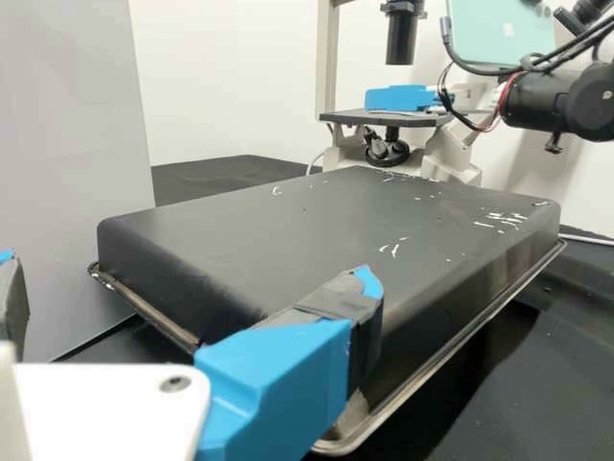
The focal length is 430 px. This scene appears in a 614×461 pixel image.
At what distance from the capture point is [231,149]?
126.5cm

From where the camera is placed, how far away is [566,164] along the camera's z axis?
72.3 cm
